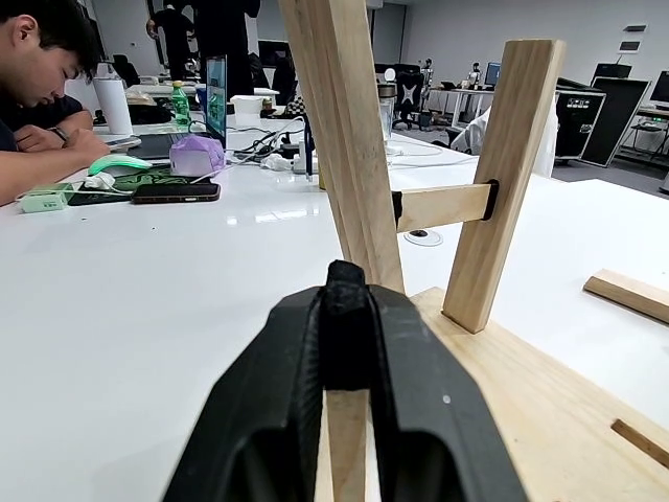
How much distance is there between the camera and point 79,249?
41.9cm

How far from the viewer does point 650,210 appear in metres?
0.625

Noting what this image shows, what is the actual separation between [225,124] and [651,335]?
0.998 metres

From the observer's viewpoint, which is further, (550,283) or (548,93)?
(550,283)

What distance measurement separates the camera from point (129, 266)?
0.387 meters

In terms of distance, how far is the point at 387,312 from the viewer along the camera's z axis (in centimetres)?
7.8

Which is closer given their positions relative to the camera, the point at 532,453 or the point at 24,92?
the point at 532,453

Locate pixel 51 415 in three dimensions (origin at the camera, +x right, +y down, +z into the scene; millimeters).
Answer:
(-201, 98, 217)

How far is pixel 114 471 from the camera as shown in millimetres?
191

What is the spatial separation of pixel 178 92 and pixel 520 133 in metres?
1.418

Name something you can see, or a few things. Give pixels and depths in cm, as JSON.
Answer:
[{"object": "loose leg", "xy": [345, 450], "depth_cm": 10.5}]

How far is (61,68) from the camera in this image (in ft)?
2.356

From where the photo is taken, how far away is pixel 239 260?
407mm

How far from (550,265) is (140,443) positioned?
1.574ft

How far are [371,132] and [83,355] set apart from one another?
0.293 metres

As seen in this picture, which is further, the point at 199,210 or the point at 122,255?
the point at 199,210

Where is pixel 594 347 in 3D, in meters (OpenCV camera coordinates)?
(0.234, 0.068, 0.294)

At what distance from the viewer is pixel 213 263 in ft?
1.311
